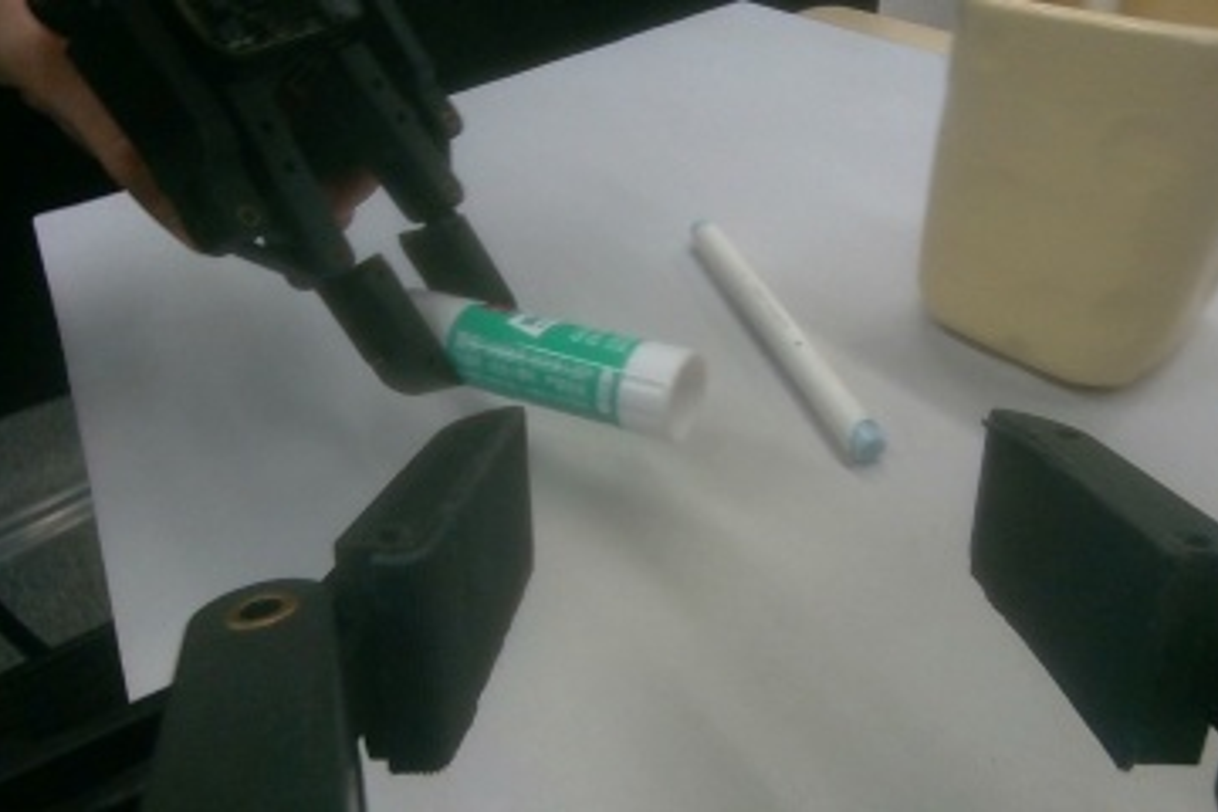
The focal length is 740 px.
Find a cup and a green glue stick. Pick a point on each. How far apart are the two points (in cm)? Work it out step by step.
Cup: pixel (1128, 109), depth ~ 18.1 cm
Green glue stick: pixel (603, 377), depth ~ 18.9 cm
Gap across the image ~ 14.6 cm
Depth gap = 18.9 - 18.1 = 0.8 cm
Distance = sqrt(gap across the image**2 + depth gap**2) = sqrt(14.6**2 + 0.8**2) = 14.6 cm
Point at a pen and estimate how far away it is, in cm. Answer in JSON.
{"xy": [847, 424], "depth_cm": 22.5}
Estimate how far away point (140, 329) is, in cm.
30.7
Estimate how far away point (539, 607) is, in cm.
19.8
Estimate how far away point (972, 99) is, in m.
0.209
